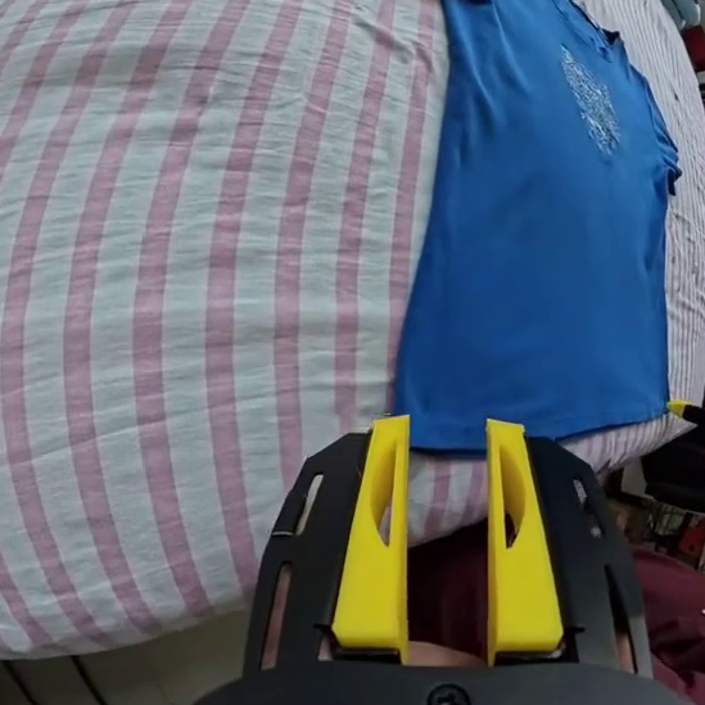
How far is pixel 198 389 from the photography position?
0.648ft

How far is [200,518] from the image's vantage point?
191 millimetres

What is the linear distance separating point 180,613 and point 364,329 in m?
0.23

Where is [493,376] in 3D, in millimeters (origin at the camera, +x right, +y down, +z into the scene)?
(119, 18, 290)

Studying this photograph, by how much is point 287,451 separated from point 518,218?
0.28 m

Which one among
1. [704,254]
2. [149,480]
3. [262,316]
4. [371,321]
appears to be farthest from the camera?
[704,254]

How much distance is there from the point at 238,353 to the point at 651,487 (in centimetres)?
203.8

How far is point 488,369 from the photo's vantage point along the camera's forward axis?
287 millimetres

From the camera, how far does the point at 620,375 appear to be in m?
0.40

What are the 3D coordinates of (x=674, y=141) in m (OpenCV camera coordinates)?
(0.731, -0.581, 0.582)

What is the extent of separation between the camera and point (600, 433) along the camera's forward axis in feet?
1.23

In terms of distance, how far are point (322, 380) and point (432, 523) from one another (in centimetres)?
15.3

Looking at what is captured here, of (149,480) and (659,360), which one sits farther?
(659,360)

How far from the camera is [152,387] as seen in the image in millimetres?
186

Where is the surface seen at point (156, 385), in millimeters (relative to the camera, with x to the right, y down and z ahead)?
(-108, 14, 187)

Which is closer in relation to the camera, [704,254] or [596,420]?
[596,420]

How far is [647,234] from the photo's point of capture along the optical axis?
0.46m

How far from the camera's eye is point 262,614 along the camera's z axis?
6.2 cm

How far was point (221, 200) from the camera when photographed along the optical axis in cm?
20.8

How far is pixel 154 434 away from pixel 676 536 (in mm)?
2653

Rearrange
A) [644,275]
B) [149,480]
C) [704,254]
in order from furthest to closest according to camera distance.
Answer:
1. [704,254]
2. [644,275]
3. [149,480]

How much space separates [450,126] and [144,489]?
336 millimetres
